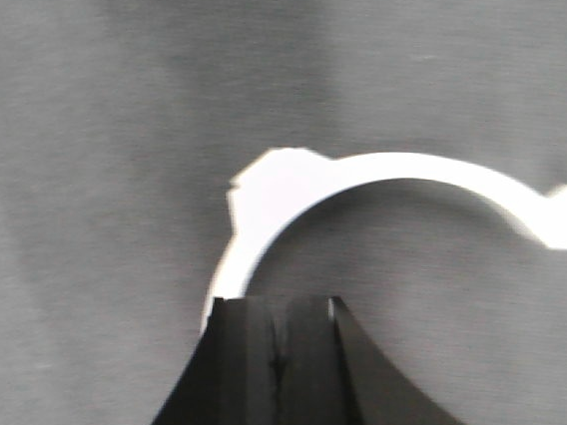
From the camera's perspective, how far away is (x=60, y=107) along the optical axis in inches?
6.31

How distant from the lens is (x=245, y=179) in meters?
0.16

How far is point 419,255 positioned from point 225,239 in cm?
6.4

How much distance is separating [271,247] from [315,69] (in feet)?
0.20

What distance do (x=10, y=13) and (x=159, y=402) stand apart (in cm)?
14.1

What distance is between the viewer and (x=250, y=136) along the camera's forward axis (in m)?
0.16

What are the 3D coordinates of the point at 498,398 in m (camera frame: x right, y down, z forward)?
(0.072, 0.062, 0.168)

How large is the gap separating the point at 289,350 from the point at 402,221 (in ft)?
0.27

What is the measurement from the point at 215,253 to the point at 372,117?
2.70 inches

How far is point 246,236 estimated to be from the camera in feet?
0.54

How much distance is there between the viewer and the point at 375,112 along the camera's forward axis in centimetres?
15.4

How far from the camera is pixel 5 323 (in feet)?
0.58

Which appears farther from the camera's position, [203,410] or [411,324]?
[411,324]

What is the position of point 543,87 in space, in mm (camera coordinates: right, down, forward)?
(77, -37, 149)

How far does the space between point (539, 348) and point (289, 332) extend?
4.31 inches

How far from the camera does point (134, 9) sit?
6.00 inches

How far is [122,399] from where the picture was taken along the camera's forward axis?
0.596 ft

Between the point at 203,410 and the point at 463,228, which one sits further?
the point at 463,228

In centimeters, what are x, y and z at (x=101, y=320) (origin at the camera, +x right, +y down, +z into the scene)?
(-6.4, 3.8, 17.6)

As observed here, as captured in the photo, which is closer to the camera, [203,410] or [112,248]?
[203,410]

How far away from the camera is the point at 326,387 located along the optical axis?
8.2cm
